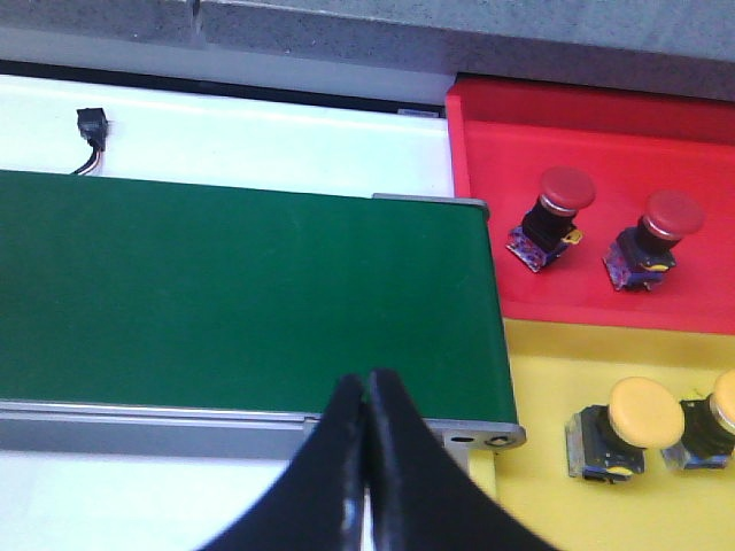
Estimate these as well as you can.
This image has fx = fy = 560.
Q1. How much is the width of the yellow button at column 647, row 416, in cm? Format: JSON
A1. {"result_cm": 3.6}

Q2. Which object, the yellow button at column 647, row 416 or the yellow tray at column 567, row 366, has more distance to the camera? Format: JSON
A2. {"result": "yellow tray"}

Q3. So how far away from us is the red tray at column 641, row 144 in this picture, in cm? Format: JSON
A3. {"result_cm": 53.1}

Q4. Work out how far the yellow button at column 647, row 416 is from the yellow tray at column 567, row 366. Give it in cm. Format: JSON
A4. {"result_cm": 9.9}

